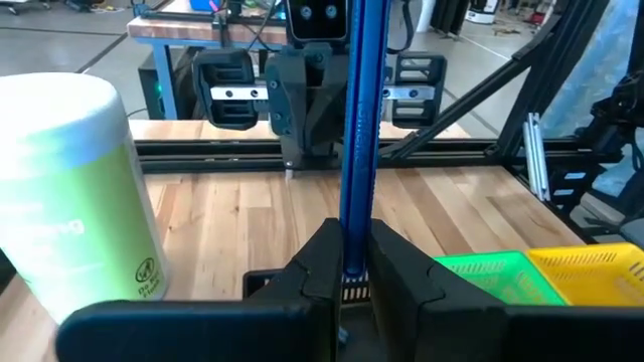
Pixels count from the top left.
Input: Identify whichever of the thin dark blue tube at (x=361, y=120) and pixel (x=579, y=175) lies farther from the camera.
Output: Comparing pixel (x=579, y=175) and the thin dark blue tube at (x=361, y=120), the more distant object is pixel (x=579, y=175).
Input: Taking depth into account, what's the distance between the thin dark blue tube at (x=361, y=120) and pixel (x=579, y=175)? Roughly is fine.
Output: Going straight from the thin dark blue tube at (x=361, y=120) to pixel (x=579, y=175) covers 31 inches.
Input: depth from camera for pixel (x=318, y=75)
Roughly is fine.
Output: Pixel (x=318, y=75) is at a depth of 10 inches.
